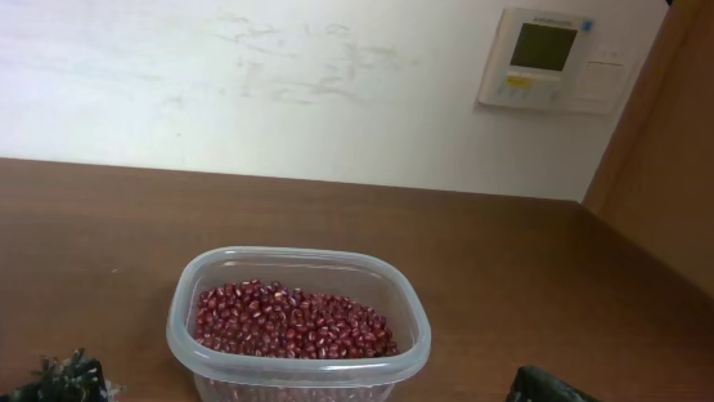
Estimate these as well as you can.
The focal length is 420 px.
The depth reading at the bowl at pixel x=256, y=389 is 9.4 in.
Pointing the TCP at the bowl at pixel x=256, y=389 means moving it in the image down.
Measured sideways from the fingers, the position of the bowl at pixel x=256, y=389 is 1.3 in left.
